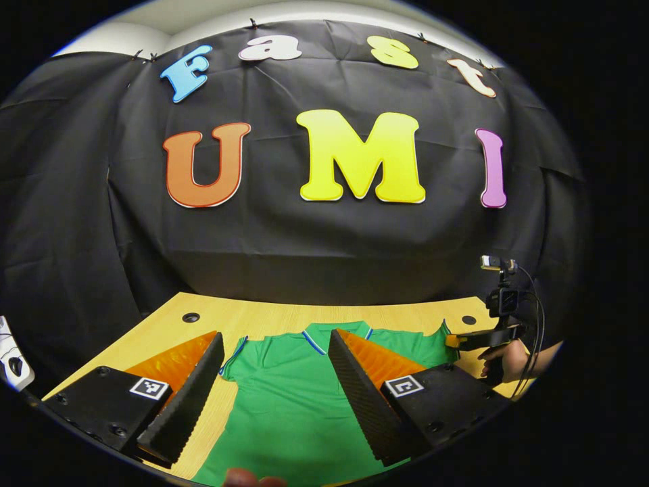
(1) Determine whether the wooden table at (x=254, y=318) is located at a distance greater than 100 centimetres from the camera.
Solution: no
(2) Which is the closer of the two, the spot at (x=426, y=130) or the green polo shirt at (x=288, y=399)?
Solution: the green polo shirt at (x=288, y=399)
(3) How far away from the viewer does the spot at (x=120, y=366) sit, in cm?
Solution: about 21.6 centimetres
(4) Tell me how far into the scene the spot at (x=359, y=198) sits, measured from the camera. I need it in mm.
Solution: about 528 millimetres
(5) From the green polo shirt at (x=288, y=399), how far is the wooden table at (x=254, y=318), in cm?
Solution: about 29.8 centimetres
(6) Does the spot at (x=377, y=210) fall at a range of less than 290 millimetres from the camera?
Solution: no
